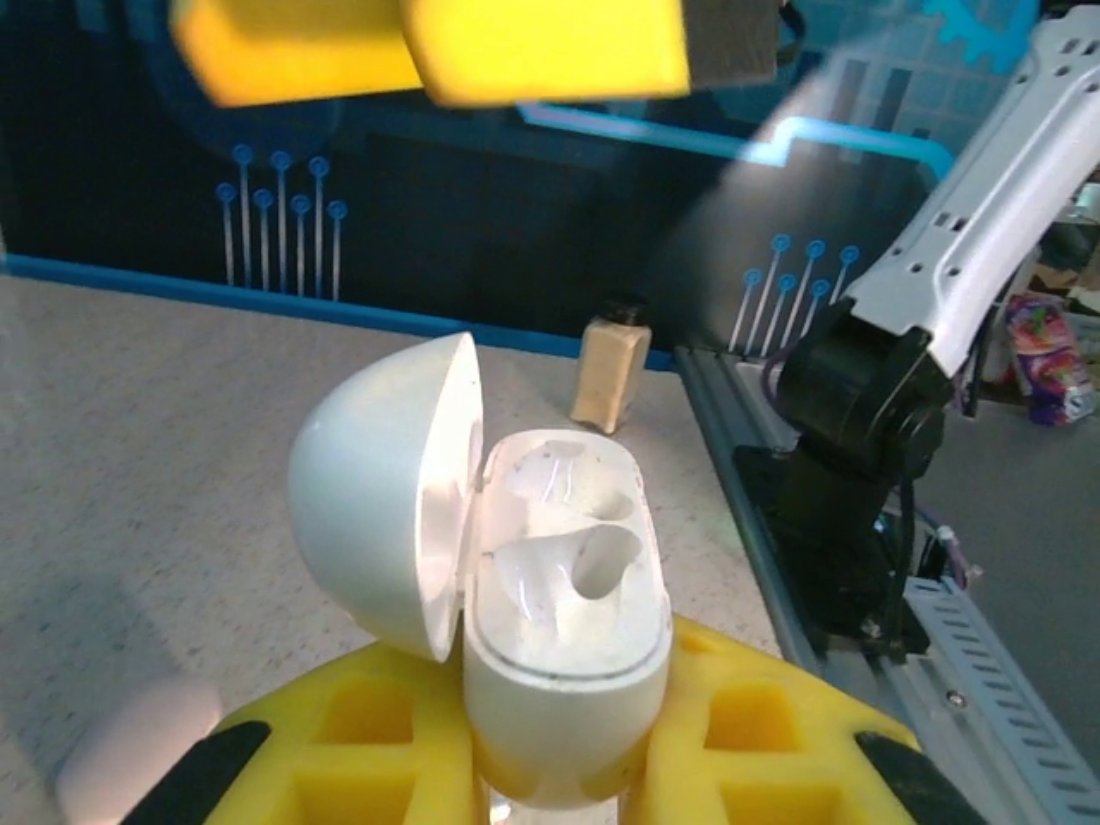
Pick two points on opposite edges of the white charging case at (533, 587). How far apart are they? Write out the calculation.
Actual span ~ 4.4 cm
Edge pixels: (352, 379), (651, 722)
Span in pixels = sqrt((651 - 352)**2 + (722 - 379)**2) = 455 px
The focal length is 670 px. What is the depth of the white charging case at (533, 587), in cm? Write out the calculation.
Depth = focal length * actual span / span in pixels = 670 * 4.4 / 455 = 6.5 cm
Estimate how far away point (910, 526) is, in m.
0.426
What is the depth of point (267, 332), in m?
0.598
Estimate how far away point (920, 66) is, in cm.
60.1
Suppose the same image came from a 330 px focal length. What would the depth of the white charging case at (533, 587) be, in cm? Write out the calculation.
Depth = focal length * actual span / span in pixels = 330 * 4.4 / 455 = 3.2 cm
